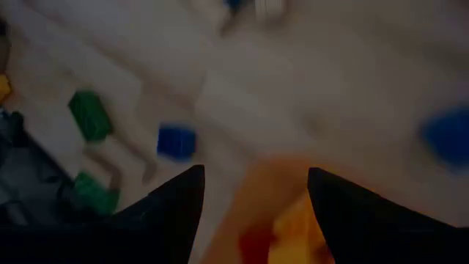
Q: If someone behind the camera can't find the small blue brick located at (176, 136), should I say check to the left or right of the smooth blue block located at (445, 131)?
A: left
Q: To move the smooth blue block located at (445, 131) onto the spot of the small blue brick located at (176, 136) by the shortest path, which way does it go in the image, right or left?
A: left
